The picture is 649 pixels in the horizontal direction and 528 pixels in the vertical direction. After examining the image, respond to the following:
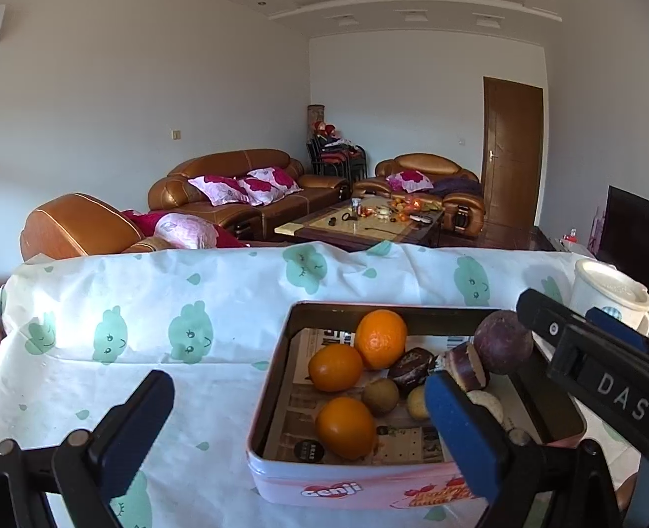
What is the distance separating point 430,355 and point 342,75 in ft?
15.963

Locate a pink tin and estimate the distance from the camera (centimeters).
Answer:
[355, 485], 11.5 centimeters

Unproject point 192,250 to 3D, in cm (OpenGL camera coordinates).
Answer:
(-14.2, 1.6, -30.7)

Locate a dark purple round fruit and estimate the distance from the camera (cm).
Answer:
(504, 343), 18.2 cm

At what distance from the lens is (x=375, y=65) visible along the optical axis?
379.7cm

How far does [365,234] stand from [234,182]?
1.398 m

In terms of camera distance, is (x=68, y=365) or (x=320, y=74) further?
(x=320, y=74)

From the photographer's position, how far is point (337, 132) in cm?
428.2

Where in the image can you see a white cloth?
(133,344)

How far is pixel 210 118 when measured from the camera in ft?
9.091

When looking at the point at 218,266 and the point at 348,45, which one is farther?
the point at 348,45

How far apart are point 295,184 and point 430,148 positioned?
2.111 meters

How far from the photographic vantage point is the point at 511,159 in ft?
11.631

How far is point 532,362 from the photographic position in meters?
0.192

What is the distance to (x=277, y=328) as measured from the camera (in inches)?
10.59

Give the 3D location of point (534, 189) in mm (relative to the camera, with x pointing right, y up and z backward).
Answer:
(3052, 1128, -3517)

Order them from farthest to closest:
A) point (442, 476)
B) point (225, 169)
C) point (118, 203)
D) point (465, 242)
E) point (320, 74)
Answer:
point (320, 74), point (465, 242), point (225, 169), point (118, 203), point (442, 476)

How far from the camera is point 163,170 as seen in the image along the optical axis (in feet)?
7.944

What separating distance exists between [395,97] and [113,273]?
454.2cm

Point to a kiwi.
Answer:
[380,395]

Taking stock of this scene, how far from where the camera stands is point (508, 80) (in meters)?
3.120
